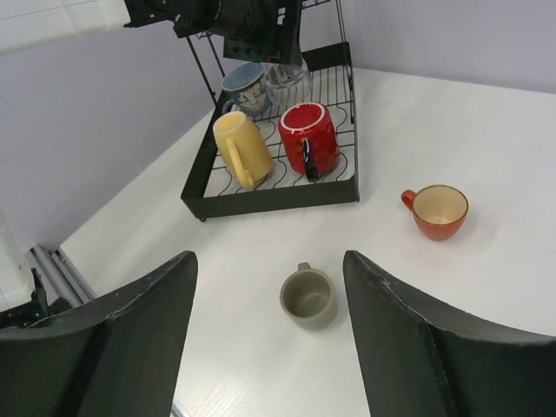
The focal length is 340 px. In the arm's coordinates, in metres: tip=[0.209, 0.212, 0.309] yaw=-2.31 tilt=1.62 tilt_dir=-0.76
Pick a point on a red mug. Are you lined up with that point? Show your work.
Red mug: pixel (307, 132)
Where the gripper would land if lowered straight down: (357, 411)
Offset right in the image ≈ -0.001 m
Offset up in the image ≈ 0.340 m
Image right, in the arm's axes = (cos(yaw), sin(yaw)) = (cos(-2.31), sin(-2.31)) = (-0.674, -0.739)
Image up, in the arm's axes = (-sin(yaw), cos(yaw)) = (0.739, -0.674)
Move = offset right × image right + offset up × image up = -0.001 × (-0.674, -0.739) + 0.340 × (0.739, -0.674) = (0.252, -0.228) m
New position = tip + move = (0.209, 0.212) + (0.252, -0.228) = (0.461, -0.016) m
Length of the move = √(0.252² + (-0.228)²) = 0.340 m
Lined up (within 0.02 m)? 0.340 ≥ 0.02, so no
